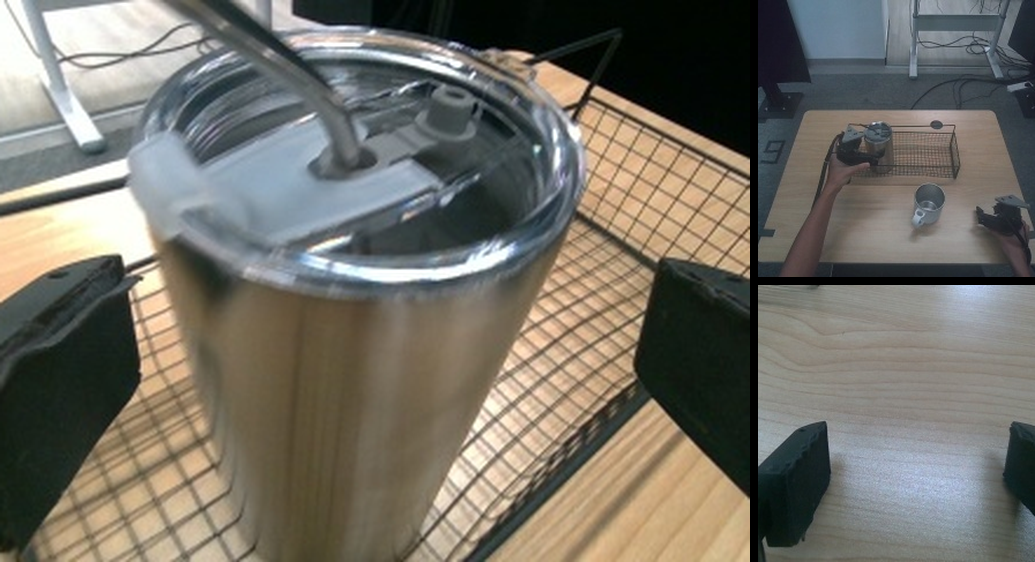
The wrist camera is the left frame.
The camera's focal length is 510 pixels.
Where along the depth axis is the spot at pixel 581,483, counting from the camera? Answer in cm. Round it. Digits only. 23
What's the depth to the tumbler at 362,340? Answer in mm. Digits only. 83
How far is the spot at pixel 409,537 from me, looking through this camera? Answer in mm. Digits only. 182
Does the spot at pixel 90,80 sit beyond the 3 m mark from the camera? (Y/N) N.
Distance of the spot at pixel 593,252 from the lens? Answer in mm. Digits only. 340
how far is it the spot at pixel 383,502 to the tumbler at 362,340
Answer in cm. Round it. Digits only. 7
